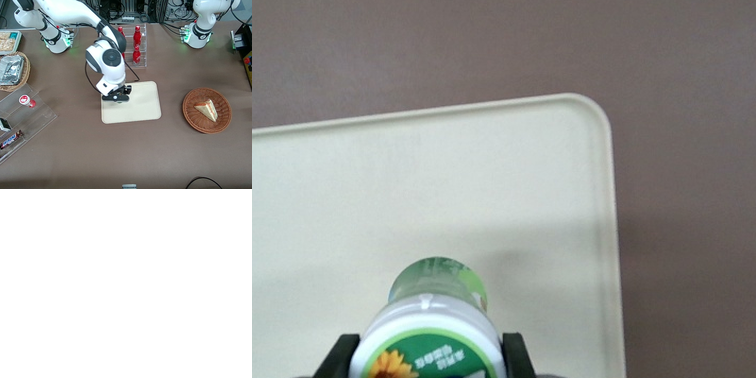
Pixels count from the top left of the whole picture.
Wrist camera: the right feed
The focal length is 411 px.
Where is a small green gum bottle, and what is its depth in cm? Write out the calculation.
Pixel: (430, 372)
Opposite edges: (351, 359), (503, 359)
Size in pixels = 503 - 351 = 152 px
True size ≈ 4.9 cm
Depth = focal length · true size / size in pixels = 411 · 4.9 / 152 = 13.2 cm
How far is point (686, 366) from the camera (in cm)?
35.6
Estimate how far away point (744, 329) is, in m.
0.352
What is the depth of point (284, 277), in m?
0.340
